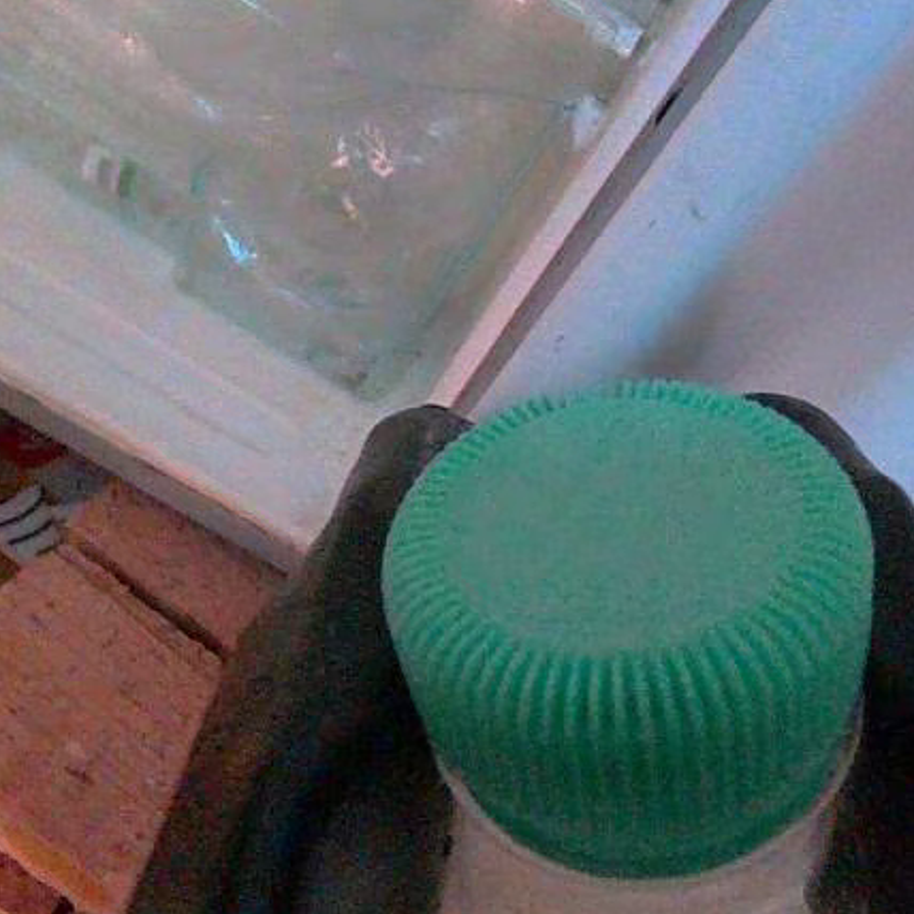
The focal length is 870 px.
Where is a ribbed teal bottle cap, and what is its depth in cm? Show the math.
Pixel: (626, 573)
Opposite edges: (628, 385), (628, 876)
Apparent size = 876 − 385 = 491 px
Real size ≈ 3.6 cm
Depth = focal length × real size ÷ apparent size = 870 × 3.6 ÷ 491 = 6.4 cm
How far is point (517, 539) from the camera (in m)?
0.061
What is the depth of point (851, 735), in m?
0.060
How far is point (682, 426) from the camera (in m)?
0.069
